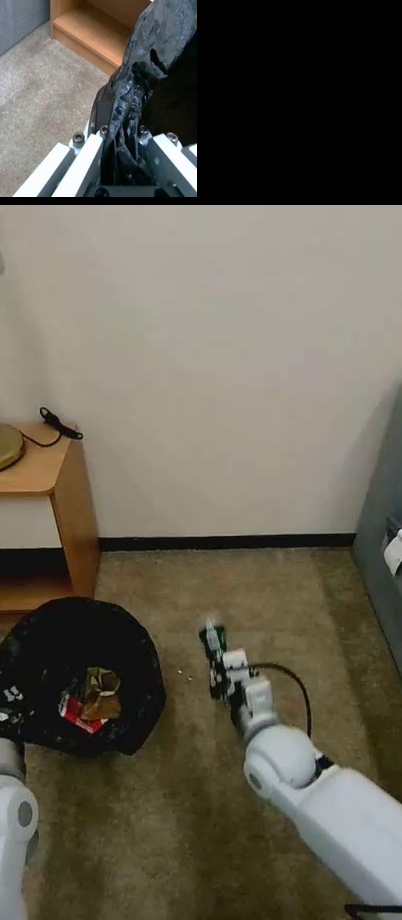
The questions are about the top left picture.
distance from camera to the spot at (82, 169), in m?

0.070 metres

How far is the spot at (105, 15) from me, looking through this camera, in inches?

28.9 inches

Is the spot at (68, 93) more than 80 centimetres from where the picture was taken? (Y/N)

N

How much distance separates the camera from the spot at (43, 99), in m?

0.461 metres

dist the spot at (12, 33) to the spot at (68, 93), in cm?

27.4 centimetres

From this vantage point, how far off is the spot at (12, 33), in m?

0.512 metres

